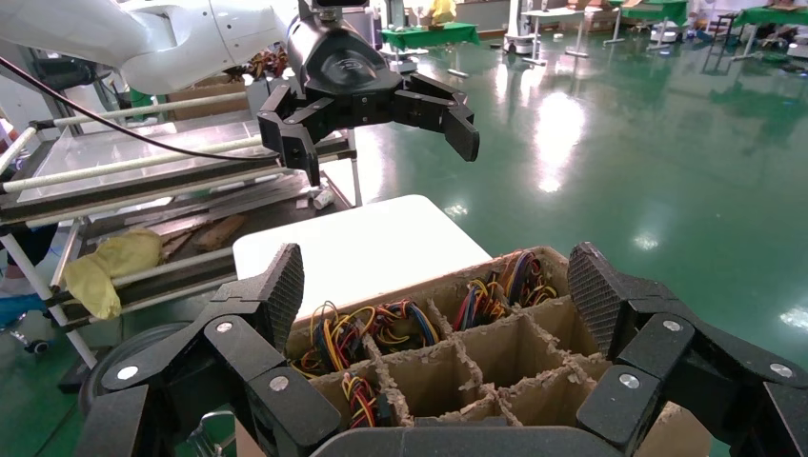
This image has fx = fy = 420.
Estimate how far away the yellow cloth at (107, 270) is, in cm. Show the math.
Physical size: about 34.8 cm
Edge pixels: (82, 303), (141, 227)
Size in pixels = sqrt((141 - 82)^2 + (303 - 227)^2) = 96 px
Distance = focal length * physical size / size in pixels = 420 * 34.8 / 96 = 152.2 cm
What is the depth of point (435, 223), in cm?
117.2
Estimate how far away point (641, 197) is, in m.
2.48
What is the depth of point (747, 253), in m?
2.00
